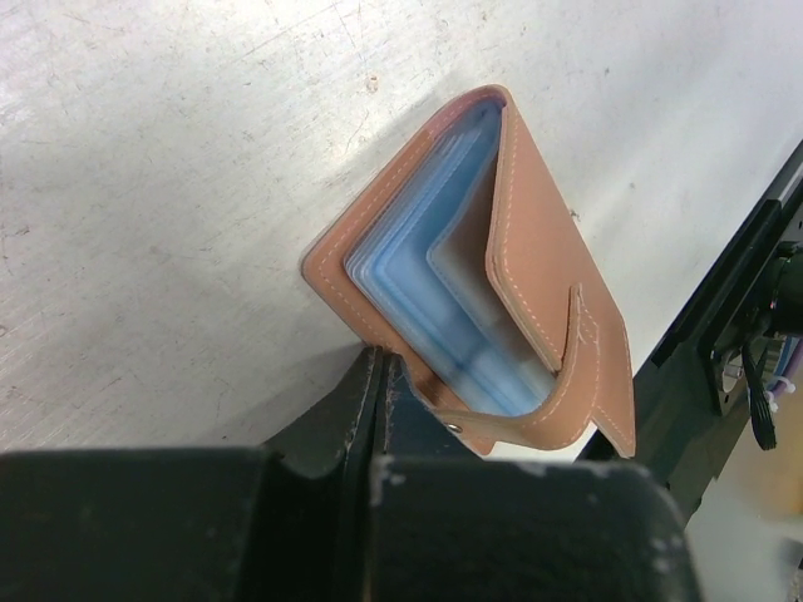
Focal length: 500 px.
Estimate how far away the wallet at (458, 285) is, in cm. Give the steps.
Real size ~ 8.9 cm
Edges: (394, 159), (540, 448)
Size in the image = sqrt((540 - 394)**2 + (448 - 159)**2) = 324 px
Distance = focal length * real size / size in the image = 500 * 8.9 / 324 = 13.7 cm
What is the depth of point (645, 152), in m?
0.228
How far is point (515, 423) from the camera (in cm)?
12.4
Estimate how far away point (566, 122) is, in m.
0.190
